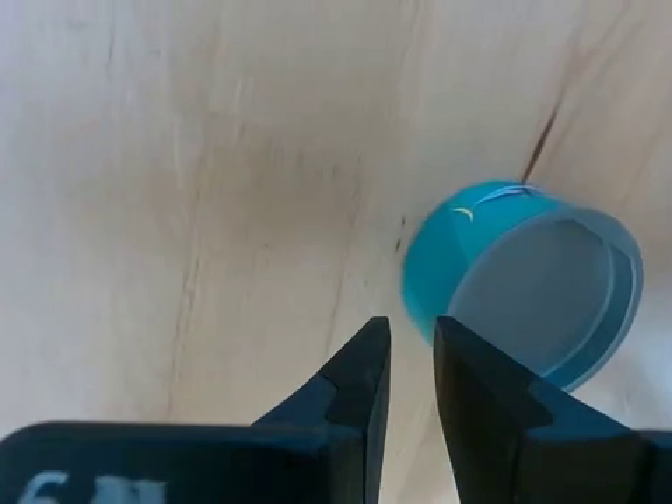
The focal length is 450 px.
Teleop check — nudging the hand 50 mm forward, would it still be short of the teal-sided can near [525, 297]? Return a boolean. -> false
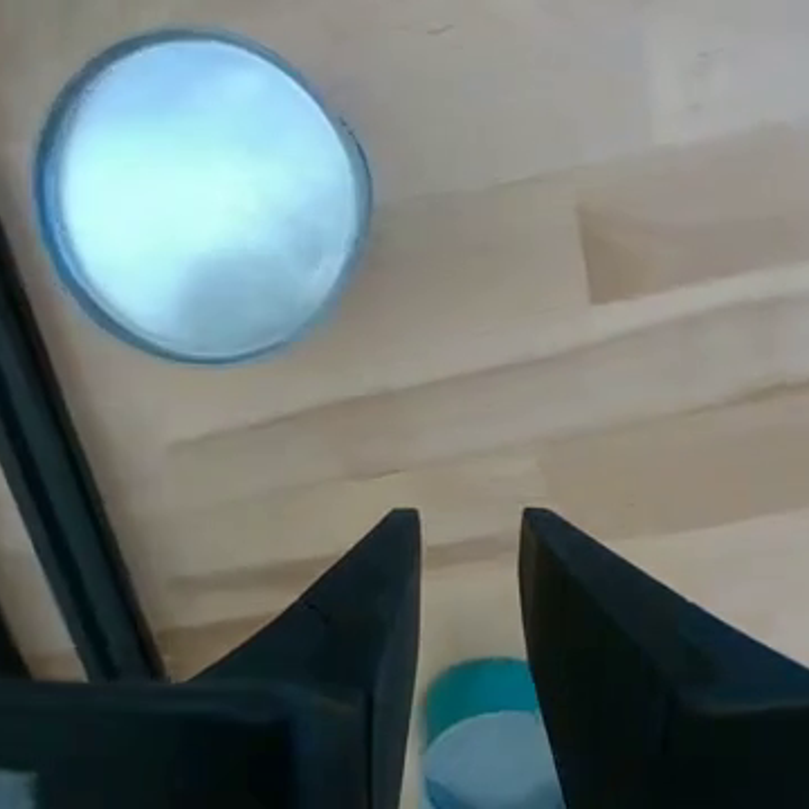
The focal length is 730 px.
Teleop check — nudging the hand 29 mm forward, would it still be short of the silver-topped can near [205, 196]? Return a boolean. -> true
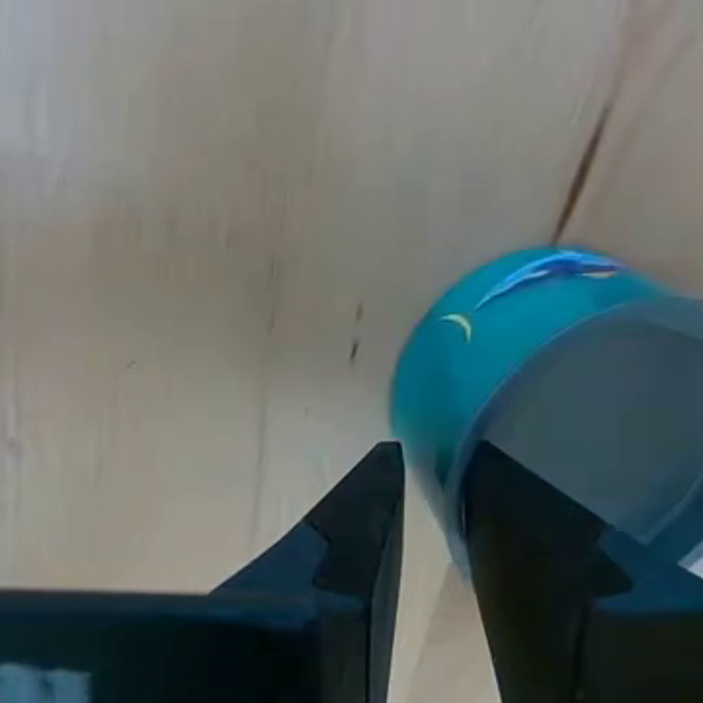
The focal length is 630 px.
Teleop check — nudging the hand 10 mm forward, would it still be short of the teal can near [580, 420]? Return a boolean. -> true
